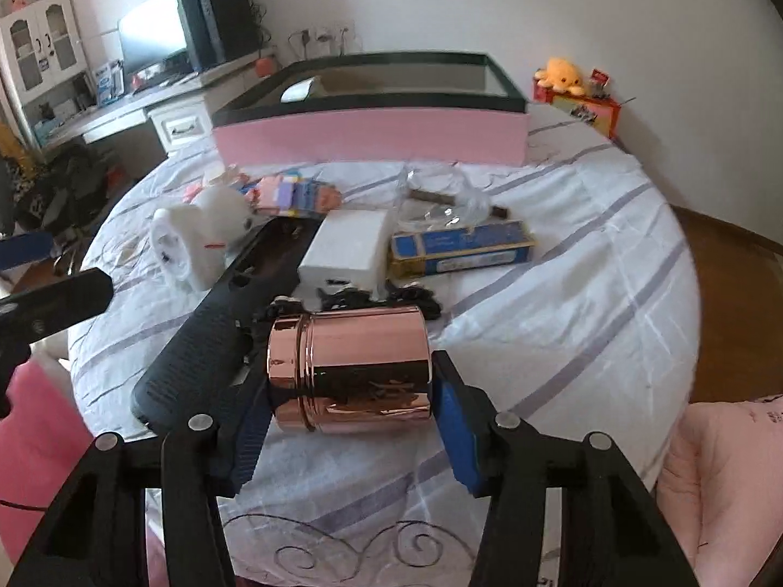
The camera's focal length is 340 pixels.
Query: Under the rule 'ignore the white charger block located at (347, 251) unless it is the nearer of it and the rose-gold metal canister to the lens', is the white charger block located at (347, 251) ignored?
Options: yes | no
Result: yes
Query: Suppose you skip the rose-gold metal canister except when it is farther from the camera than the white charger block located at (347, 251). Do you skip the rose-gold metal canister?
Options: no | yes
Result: yes
